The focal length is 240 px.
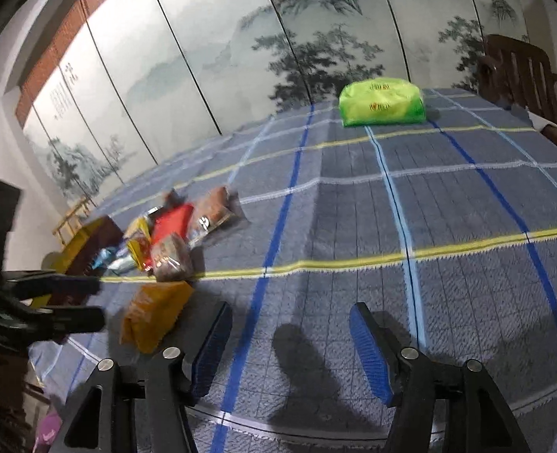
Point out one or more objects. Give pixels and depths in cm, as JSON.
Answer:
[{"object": "green bag", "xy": [381, 101], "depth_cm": 32.9}, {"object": "blue plaid tablecloth", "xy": [443, 198], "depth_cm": 18.6}, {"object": "orange packet", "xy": [155, 314], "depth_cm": 16.6}]

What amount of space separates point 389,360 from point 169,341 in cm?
18.2

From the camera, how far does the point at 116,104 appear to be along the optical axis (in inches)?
46.97

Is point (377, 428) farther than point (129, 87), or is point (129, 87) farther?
point (129, 87)

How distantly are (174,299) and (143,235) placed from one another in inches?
6.19

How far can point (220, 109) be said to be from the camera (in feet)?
3.843

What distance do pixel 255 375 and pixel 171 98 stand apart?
146.1 cm

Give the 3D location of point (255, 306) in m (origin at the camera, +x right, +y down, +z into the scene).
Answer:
(-0.018, 0.061, 0.177)

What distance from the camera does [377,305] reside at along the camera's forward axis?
0.462 feet

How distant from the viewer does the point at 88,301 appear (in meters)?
0.284

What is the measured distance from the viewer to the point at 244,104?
113.4cm

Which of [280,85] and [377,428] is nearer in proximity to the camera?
[377,428]

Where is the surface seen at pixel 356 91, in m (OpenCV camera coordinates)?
(0.132, -0.236, 0.353)

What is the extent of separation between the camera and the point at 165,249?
0.758 ft

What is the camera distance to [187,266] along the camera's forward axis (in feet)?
0.737

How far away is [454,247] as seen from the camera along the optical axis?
0.475 ft

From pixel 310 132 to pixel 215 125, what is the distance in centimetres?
99.5

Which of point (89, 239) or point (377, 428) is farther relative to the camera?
point (89, 239)
